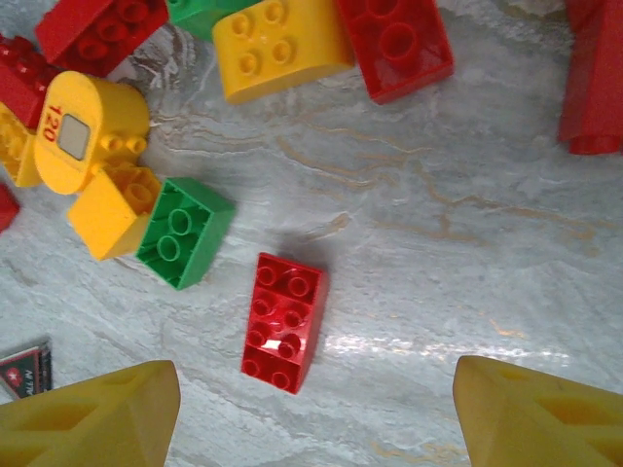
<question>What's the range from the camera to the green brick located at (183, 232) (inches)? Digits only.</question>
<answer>7</answer>
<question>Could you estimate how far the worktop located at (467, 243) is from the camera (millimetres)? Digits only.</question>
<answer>160</answer>
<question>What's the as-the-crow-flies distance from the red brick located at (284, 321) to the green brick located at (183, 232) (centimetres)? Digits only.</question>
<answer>7</answer>
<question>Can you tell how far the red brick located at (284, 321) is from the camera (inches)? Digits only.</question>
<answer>7</answer>
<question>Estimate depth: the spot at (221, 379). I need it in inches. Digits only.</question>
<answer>9</answer>
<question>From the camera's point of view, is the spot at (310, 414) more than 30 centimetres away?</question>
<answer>no</answer>
